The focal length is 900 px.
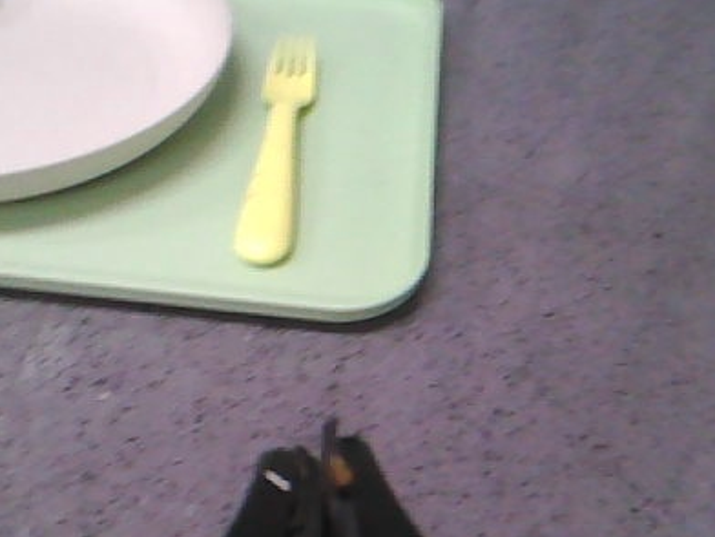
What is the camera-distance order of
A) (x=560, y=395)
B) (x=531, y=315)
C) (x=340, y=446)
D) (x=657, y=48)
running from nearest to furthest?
(x=340, y=446), (x=560, y=395), (x=531, y=315), (x=657, y=48)

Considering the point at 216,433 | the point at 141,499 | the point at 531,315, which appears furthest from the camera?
the point at 531,315

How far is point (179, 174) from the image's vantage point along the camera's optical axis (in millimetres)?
384

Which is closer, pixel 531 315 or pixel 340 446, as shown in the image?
pixel 340 446

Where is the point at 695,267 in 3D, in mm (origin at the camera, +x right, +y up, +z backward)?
(133, 0, -365)

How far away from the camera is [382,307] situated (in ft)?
1.047

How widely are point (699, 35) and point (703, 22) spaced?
0.64 inches

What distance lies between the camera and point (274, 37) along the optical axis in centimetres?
47.5

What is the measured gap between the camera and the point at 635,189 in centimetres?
40.1

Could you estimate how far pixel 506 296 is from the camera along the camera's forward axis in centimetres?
34.4

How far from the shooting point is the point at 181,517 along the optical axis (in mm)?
264

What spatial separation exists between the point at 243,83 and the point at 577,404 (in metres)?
0.231

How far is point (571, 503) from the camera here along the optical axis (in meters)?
0.279

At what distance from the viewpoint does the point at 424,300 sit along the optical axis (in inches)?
13.37

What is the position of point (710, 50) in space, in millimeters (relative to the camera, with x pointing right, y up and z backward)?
(188, 117, -498)

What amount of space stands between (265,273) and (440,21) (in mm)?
210

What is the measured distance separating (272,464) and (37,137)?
0.328 meters

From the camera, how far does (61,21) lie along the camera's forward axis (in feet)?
1.556

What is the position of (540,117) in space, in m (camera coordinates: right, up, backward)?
(0.087, 0.072, -0.438)

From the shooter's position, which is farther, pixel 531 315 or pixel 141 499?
pixel 531 315

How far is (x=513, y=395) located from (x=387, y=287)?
62mm

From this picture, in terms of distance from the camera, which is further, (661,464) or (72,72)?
(72,72)

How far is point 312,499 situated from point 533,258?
0.911ft
